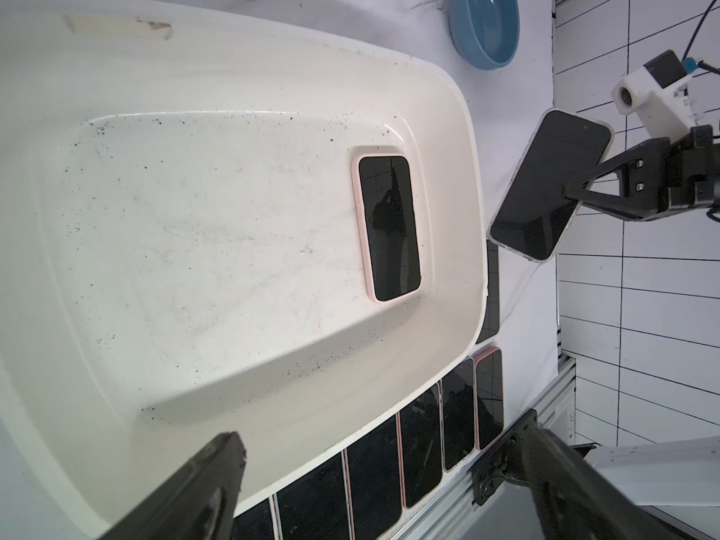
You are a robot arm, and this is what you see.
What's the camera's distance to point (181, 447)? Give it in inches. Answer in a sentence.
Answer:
From the lens, point (181, 447) is about 9 in away.
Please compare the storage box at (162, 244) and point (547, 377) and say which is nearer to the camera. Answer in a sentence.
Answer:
The nearer to the camera, of the storage box at (162, 244) and point (547, 377), is the storage box at (162, 244).
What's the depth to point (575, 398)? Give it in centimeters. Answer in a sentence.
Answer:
Measured from the camera, point (575, 398) is 70 cm away.
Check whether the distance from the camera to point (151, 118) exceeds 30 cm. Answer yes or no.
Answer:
no
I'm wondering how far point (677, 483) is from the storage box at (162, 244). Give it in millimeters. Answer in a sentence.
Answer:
Between the storage box at (162, 244) and point (677, 483), the distance is 557 mm.
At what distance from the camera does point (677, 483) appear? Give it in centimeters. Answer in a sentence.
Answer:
Point (677, 483) lies at roughly 32 cm from the camera.
